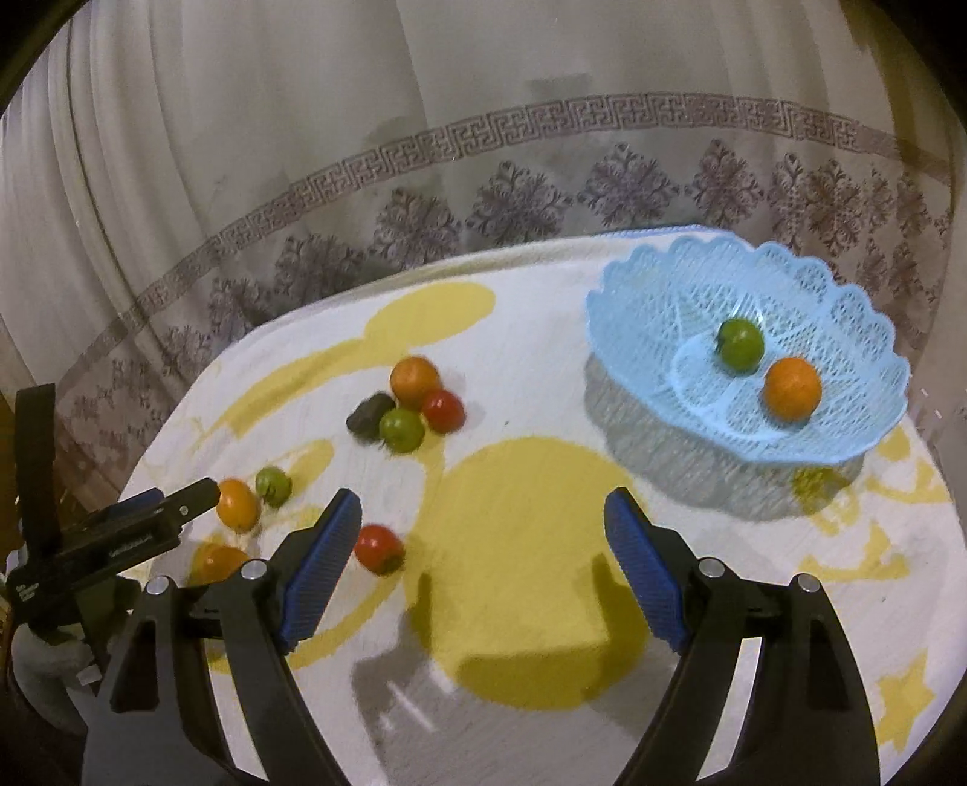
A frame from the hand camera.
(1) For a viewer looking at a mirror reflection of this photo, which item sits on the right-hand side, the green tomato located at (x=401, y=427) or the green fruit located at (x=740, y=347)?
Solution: The green tomato
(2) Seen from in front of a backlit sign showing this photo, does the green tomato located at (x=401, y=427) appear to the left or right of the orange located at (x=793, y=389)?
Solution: Left
